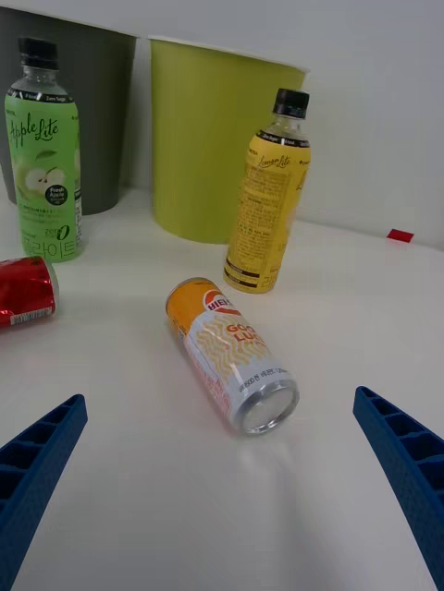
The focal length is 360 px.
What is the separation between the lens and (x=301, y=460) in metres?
0.246

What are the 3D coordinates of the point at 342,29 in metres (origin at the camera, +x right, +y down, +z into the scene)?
(0.172, -0.378, 0.507)

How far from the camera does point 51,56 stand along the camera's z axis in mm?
315

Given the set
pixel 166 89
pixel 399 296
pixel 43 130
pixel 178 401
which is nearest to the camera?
pixel 178 401

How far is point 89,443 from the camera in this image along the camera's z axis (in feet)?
0.753

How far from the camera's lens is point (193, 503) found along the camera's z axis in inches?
8.25

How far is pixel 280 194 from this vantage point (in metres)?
0.353

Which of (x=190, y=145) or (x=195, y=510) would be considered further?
(x=190, y=145)

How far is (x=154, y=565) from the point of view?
18.1 cm

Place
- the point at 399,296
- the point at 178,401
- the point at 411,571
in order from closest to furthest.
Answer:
the point at 411,571
the point at 178,401
the point at 399,296

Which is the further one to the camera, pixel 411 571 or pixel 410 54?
pixel 410 54

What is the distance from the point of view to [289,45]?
1.710 ft

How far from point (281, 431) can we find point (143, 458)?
0.100 meters

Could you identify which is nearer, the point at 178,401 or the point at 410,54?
the point at 178,401

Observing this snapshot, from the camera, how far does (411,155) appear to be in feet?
1.935

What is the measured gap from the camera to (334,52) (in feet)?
1.713

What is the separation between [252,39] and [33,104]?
0.357 meters

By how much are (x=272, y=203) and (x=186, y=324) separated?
0.154 m

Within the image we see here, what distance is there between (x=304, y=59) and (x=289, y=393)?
1.679 ft

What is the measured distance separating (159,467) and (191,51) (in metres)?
0.403

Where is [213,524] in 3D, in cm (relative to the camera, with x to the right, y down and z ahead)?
(-0.4, 12.8, 20.1)

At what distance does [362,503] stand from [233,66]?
0.418 metres

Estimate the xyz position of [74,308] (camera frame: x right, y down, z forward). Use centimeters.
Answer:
(-13.7, 1.2, 34.0)
